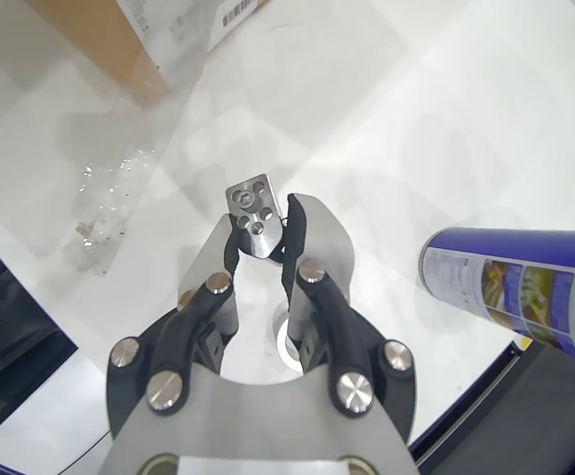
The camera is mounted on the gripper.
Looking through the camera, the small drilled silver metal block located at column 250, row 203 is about 4.7 in away.
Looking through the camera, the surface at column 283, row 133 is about 8.0 in away.
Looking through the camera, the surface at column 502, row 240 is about 6.4 in away.
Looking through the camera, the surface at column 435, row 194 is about 8.8 in away.
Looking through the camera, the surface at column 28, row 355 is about 17.7 in away.
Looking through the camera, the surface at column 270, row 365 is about 8.5 in away.
